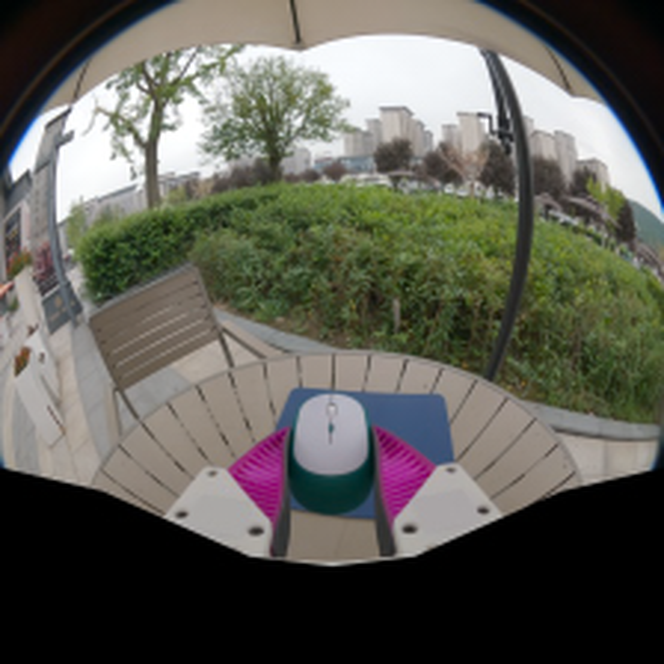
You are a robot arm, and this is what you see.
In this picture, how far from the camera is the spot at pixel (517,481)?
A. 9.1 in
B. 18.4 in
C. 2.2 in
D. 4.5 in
A

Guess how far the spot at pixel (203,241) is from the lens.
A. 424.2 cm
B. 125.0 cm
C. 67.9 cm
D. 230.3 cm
D

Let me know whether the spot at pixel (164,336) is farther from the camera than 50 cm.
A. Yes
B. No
A

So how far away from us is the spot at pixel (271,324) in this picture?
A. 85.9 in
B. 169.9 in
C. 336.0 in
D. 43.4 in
A

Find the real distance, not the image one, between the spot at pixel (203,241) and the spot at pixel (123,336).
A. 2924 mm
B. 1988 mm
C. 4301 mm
B

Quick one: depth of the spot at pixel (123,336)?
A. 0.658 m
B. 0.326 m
A

